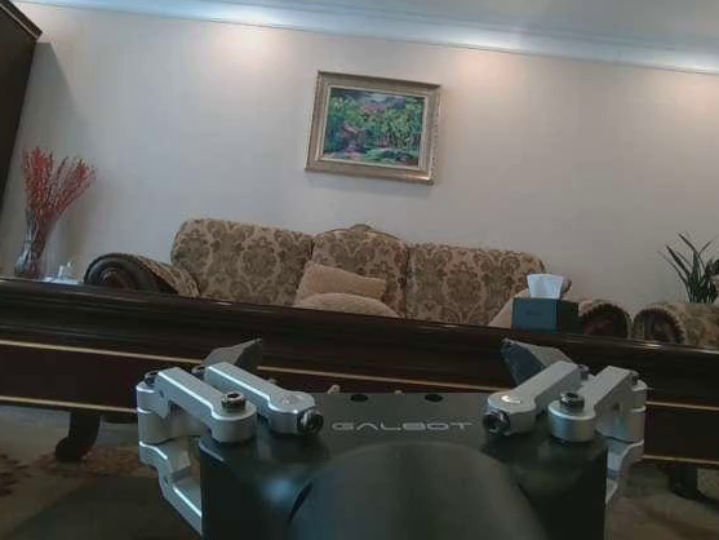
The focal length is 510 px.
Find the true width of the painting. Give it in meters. 0.78 m
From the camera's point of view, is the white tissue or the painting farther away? The painting
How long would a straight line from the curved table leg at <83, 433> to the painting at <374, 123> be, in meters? 2.32 m
